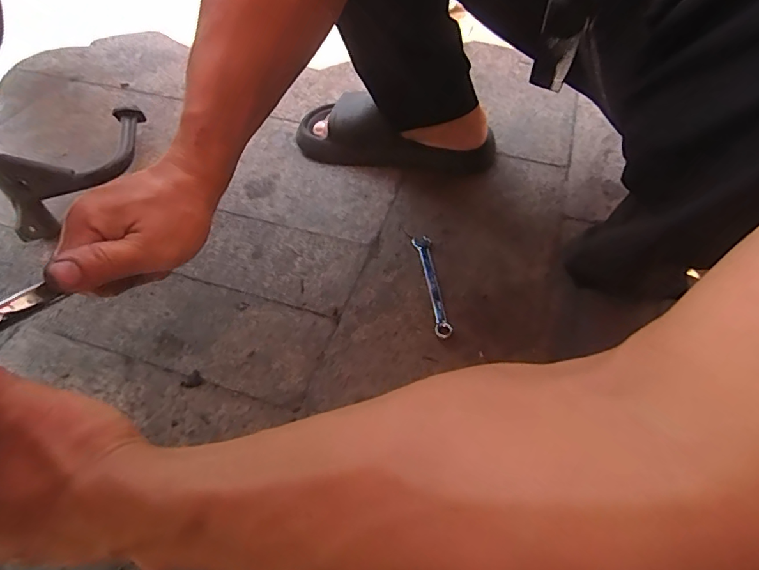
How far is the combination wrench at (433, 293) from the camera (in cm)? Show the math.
Edges: (419, 237), (446, 339)
Real size across the view ≈ 11.1 cm
Size in pixels = sqrt((446 - 419)^2 + (339 - 237)^2) = 106 px
Focal length ≈ 450 px
Depth = focal length * real size / size in pixels = 450 * 11.1 / 106 = 47.1 cm
